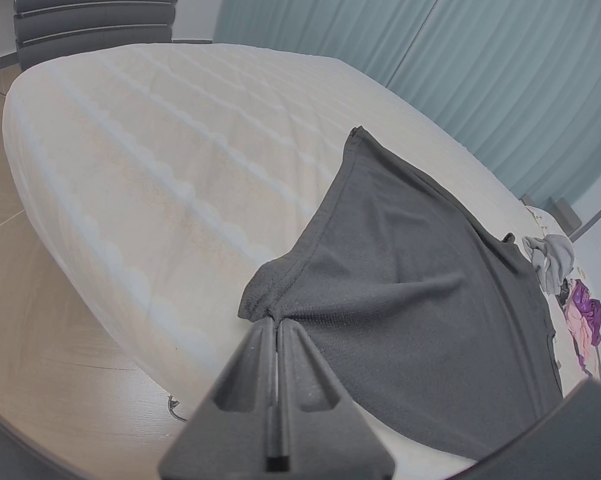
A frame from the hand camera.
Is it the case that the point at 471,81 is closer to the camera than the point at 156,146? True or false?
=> False
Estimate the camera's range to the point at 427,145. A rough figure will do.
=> Approx. 591 mm
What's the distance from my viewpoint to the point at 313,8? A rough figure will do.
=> Approx. 1119 mm
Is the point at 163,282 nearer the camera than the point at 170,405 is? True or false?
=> True
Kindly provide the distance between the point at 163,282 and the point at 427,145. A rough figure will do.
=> Approx. 721 mm
